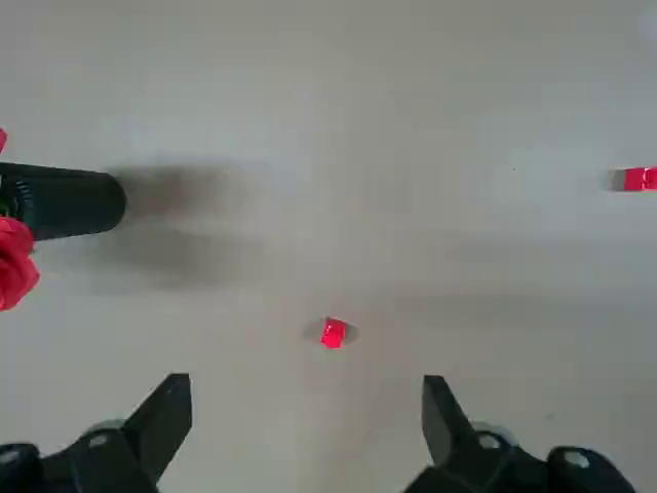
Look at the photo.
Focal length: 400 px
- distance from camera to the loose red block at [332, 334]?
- Around 630mm
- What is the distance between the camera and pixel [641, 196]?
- Around 594mm
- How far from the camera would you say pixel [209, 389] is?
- Around 677mm
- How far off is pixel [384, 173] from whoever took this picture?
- Around 609mm
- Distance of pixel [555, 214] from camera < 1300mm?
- Yes
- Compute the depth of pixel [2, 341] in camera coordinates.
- Around 682mm
